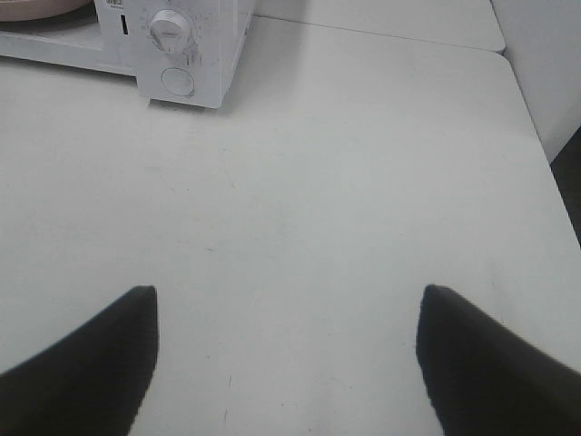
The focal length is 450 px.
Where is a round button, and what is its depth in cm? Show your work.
Position in the image: (178, 82)
Edge pixels: (162, 82), (193, 82)
Size in the image = 193 - 162 = 31 px
True size: about 3.5 cm
Distance = focal length * true size / size in the image = 450 * 3.5 / 31 = 50.8 cm
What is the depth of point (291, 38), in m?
0.655
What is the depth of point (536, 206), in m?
0.491
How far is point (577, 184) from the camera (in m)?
0.548
